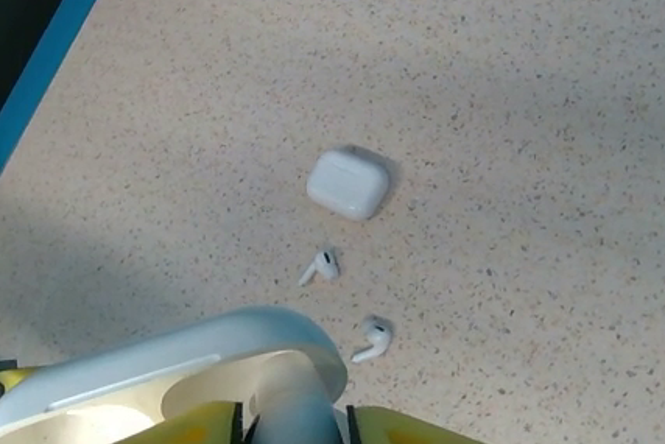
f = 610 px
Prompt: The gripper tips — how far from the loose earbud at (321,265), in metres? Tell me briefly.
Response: I estimate 0.343 metres.

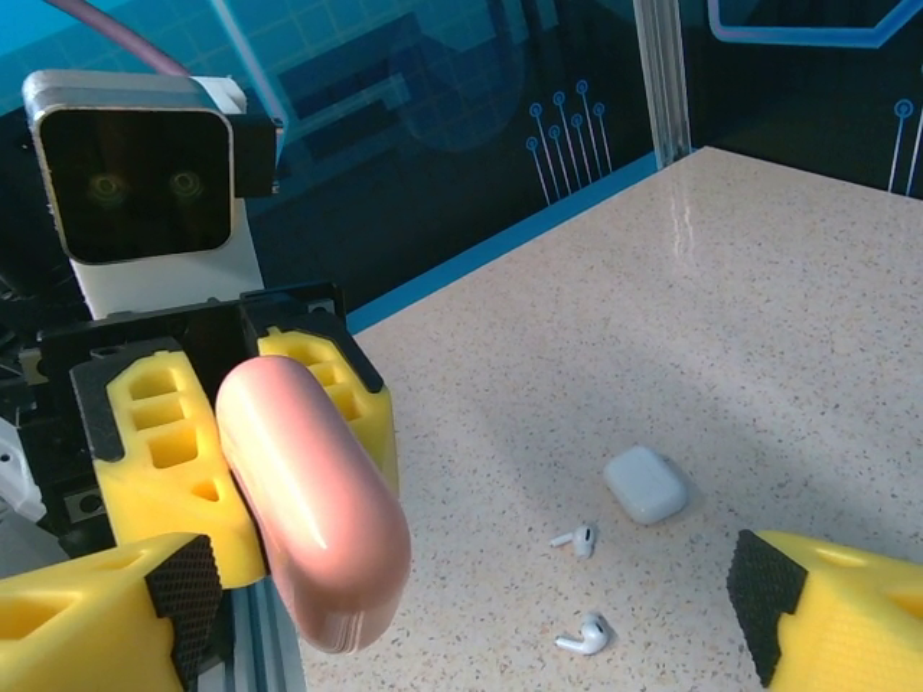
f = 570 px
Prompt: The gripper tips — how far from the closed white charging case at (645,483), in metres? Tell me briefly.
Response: I estimate 0.340 metres.

